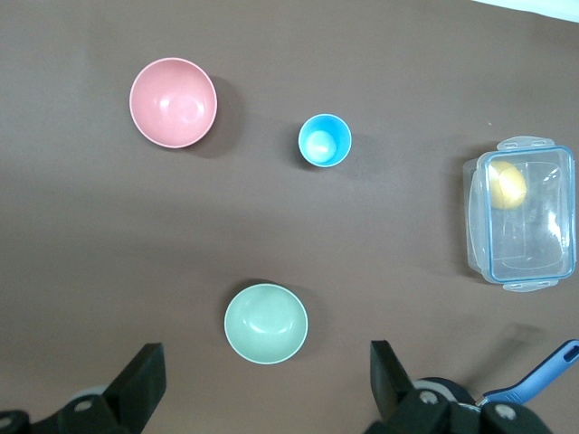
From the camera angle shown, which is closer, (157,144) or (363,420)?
(157,144)

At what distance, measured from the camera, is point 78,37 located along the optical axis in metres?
0.579

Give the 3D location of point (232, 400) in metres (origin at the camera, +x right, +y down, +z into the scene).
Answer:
(-0.107, 0.332, 0.631)

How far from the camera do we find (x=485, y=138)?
1.915ft

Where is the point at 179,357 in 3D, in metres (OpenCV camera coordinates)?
(-0.201, 0.250, 0.625)

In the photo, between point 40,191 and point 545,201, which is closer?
point 545,201

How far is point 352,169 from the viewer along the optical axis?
1.941 ft

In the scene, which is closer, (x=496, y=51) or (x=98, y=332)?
(x=496, y=51)

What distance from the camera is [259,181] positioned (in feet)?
1.953

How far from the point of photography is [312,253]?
606 millimetres

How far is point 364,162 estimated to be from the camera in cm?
59.0

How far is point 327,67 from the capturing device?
0.577 metres

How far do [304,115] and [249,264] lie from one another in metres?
0.271

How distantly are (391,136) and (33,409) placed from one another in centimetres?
80.3

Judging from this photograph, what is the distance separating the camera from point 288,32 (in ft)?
1.881

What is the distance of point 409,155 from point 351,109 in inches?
4.90

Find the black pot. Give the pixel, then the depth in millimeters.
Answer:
(450, 389), 596 millimeters

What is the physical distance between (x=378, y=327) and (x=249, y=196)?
0.322 meters
